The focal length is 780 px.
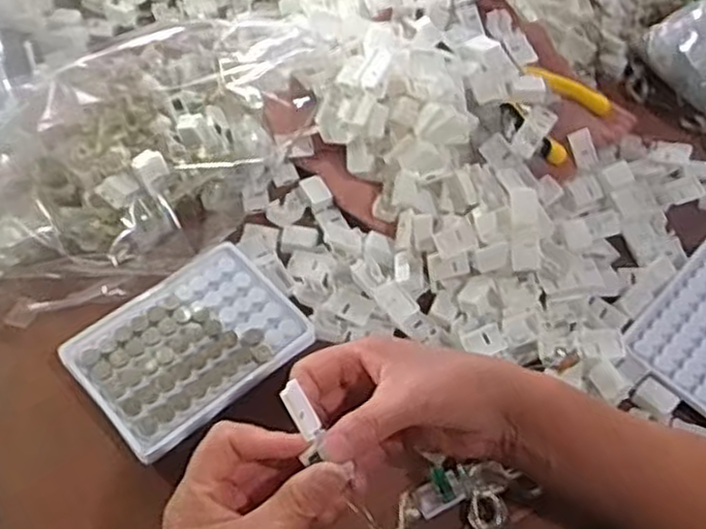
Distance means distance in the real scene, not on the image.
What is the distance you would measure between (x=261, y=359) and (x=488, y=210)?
184 millimetres

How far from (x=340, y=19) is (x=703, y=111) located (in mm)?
316

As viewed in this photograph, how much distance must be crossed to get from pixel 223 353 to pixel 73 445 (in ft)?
0.337

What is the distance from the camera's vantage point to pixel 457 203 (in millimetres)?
541

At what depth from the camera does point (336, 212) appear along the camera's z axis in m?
0.576

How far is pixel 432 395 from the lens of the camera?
0.387 m

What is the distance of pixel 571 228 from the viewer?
0.543 meters

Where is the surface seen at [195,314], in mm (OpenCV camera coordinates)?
(-100, 32, 501)

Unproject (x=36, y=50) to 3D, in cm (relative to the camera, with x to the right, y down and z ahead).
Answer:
(-26.4, -17.9, 66.5)

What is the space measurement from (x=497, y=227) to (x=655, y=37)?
0.916ft

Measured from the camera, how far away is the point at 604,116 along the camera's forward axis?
613 mm

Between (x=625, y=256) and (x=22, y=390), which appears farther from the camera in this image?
(x=625, y=256)

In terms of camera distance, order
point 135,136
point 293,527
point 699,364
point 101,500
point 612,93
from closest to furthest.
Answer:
point 293,527 < point 101,500 < point 699,364 < point 135,136 < point 612,93

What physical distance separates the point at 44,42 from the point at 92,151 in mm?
191

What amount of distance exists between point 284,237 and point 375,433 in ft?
0.720

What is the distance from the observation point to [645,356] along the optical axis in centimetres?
50.9

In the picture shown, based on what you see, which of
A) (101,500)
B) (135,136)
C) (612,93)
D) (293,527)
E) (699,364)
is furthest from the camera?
(612,93)

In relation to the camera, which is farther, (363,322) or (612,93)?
(612,93)

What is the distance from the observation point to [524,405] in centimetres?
40.1

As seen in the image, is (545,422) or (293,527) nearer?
(293,527)

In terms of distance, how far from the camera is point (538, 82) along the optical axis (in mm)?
583

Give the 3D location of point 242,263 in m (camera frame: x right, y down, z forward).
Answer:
(-0.074, 0.000, 0.530)

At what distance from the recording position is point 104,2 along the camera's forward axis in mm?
707
